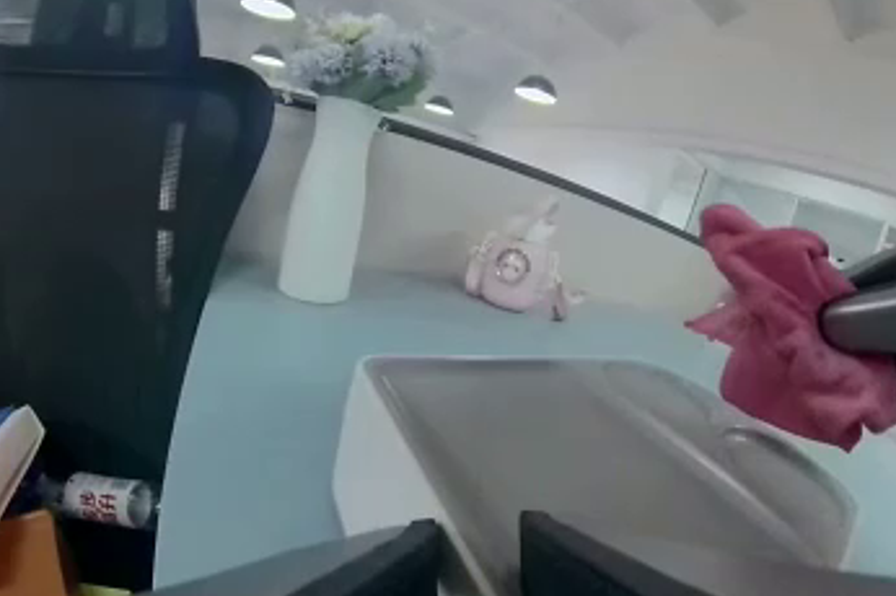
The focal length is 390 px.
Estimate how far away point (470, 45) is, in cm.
439.5
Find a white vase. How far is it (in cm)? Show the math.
Pixel: (324, 218)
Edges: (294, 194), (363, 206)
Apparent span = √((363 - 294)² + (206 - 194)²) = 70 px
True span ≈ 8.2 cm
Depth = focal length · true span / apparent span = 390 · 8.2 / 70 = 45.7 cm
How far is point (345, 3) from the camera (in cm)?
392.2
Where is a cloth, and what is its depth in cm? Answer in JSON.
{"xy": [785, 377], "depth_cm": 17.3}
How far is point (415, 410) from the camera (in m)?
0.157
